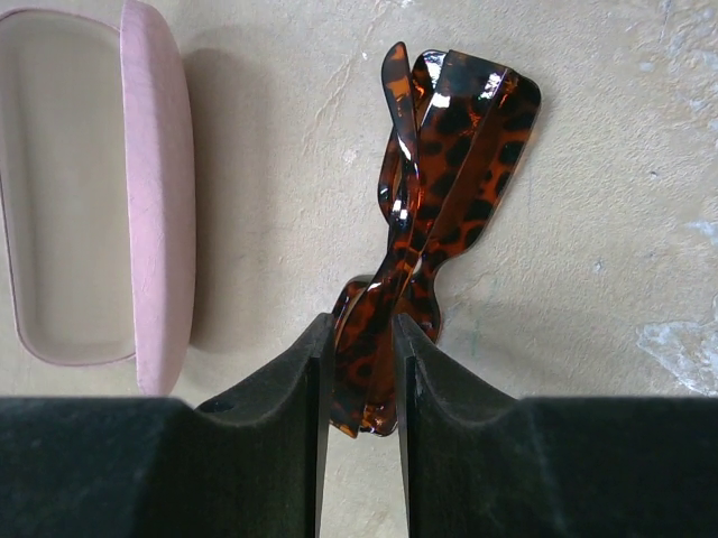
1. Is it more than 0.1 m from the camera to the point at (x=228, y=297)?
yep
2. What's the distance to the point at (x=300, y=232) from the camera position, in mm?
190 mm, roughly.
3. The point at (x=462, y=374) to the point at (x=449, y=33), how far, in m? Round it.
Around 0.12 m, point to point.
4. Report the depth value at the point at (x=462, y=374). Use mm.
It's about 92 mm away.
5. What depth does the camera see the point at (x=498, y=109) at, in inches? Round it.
That's 5 in.
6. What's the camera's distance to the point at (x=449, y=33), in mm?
149 mm, roughly.
